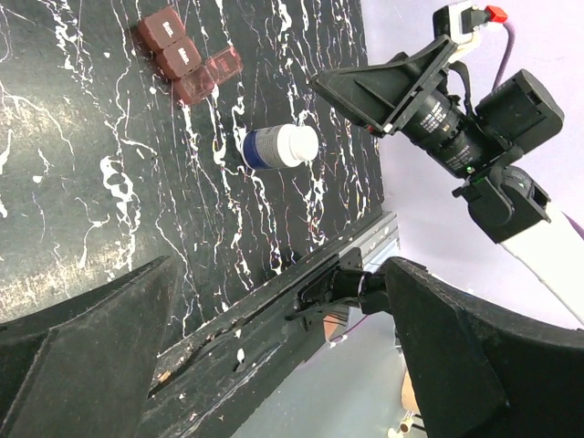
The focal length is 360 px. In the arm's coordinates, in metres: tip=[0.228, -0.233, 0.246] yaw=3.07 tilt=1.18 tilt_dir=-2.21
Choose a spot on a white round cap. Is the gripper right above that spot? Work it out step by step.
White round cap: pixel (305, 137)
Where the gripper would land: (58, 247)
Offset right in the picture: about 0.211 m
Offset up in the picture: about 0.119 m
Picture right, in the arm's axes = (cos(yaw), sin(yaw)) = (cos(3.07), sin(3.07)) = (-0.997, 0.072)
Picture up, in the arm's axes = (-sin(yaw), cos(yaw)) = (-0.072, -0.997)
Move = offset right * picture right + offset up * picture up = 0.211 * (-0.997, 0.072) + 0.119 * (-0.072, -0.997) = (-0.219, -0.103) m
New position = tip + move = (0.228, -0.233) + (-0.219, -0.103) = (0.009, -0.336) m
Distance to move = sqrt((-0.219)^2 + (-0.103)^2) = 0.242 m
Lined up (within 0.02 m)? 0.242 >= 0.02, so no
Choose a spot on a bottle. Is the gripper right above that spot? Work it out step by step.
Bottle: pixel (288, 145)
Where the gripper would land: (58, 247)
Offset right in the picture: about 0.201 m
Offset up in the picture: about 0.110 m
Picture right, in the arm's axes = (cos(yaw), sin(yaw)) = (cos(3.07), sin(3.07)) = (-0.997, 0.072)
Picture up, in the arm's axes = (-sin(yaw), cos(yaw)) = (-0.072, -0.997)
Move = offset right * picture right + offset up * picture up = 0.201 * (-0.997, 0.072) + 0.110 * (-0.072, -0.997) = (-0.208, -0.095) m
New position = tip + move = (0.228, -0.233) + (-0.208, -0.095) = (0.020, -0.328) m
Distance to move = sqrt((-0.208)^2 + (-0.095)^2) = 0.229 m
Lined up (within 0.02 m)? 0.229 >= 0.02, so no
